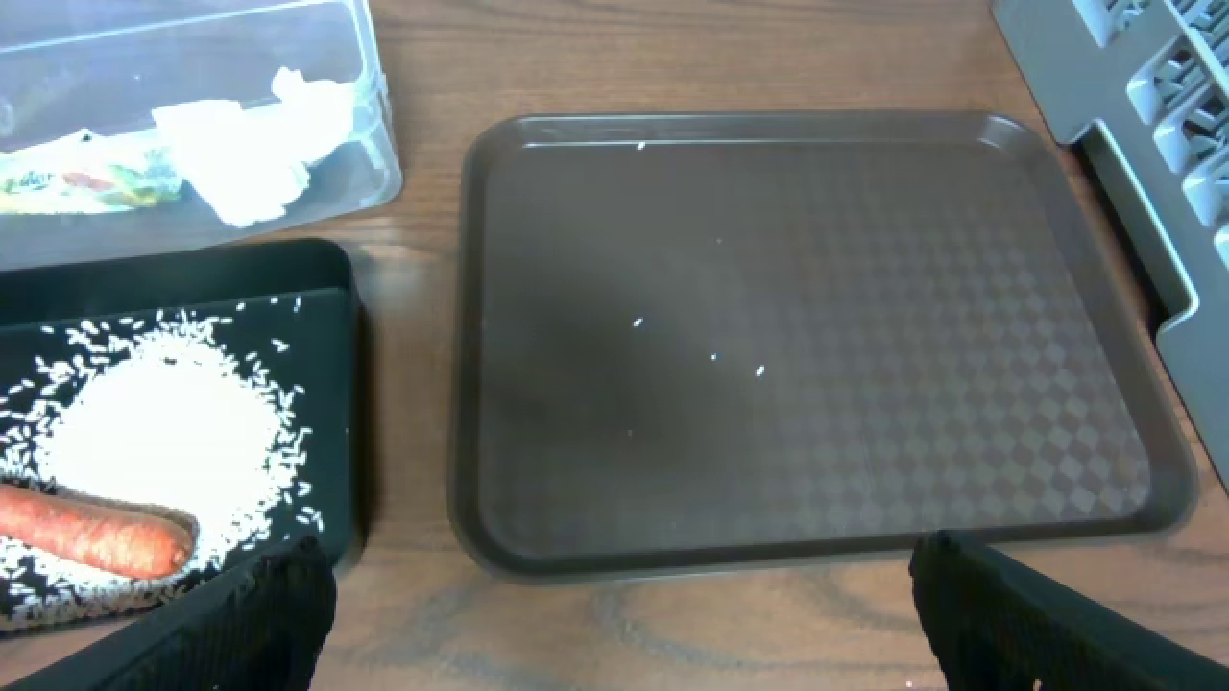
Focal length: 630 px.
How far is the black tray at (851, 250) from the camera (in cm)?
38.6
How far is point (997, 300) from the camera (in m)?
0.394
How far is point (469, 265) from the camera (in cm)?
38.6
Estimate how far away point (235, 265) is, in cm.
35.0
